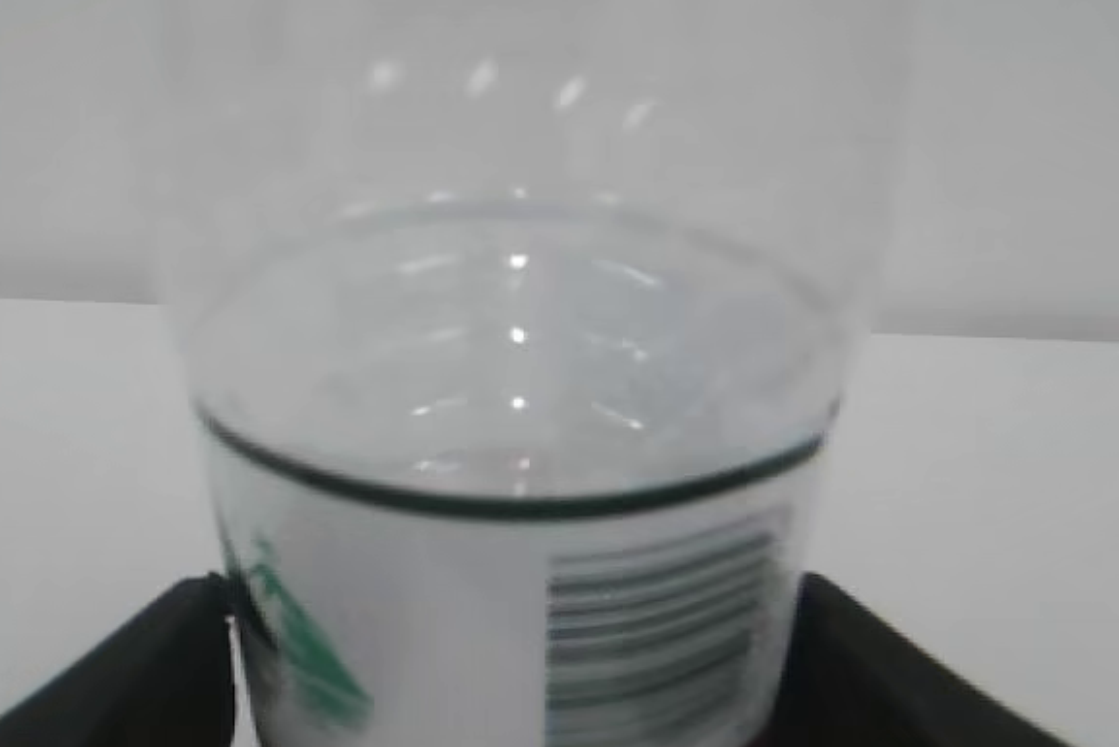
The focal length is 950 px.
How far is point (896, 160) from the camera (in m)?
0.304
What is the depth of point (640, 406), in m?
0.286
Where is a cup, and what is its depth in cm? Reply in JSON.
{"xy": [518, 251], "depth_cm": 32.9}
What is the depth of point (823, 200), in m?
0.314
